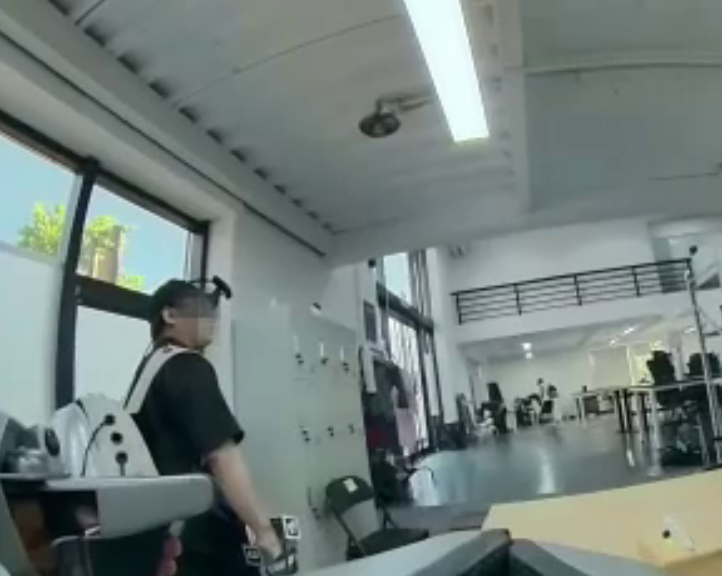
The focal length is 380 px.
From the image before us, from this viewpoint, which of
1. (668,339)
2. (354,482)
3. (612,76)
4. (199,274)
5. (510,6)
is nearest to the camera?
(510,6)

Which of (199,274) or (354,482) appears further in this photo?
(199,274)

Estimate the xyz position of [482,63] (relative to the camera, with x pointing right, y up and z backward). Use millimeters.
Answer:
(543, 1196, -1836)

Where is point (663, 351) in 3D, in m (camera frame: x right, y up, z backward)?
(3.843, -0.746, -3.809)

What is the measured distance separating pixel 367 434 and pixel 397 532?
139.6cm

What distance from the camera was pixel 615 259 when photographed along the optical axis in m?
4.213

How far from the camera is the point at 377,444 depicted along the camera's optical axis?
3372mm

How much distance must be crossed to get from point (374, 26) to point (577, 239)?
4016mm

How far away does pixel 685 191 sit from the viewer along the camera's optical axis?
96.75 inches

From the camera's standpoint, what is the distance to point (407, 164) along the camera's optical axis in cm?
274.3

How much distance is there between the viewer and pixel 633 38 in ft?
4.858

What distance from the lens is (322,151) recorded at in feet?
8.641

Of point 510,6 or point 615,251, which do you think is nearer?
point 510,6

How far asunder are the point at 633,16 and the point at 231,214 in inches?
102.98

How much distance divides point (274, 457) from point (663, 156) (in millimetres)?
3467

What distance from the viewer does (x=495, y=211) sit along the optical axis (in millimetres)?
3098

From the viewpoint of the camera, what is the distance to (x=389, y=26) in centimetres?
169.0

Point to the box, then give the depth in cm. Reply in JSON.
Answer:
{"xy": [690, 562], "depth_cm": 32.3}
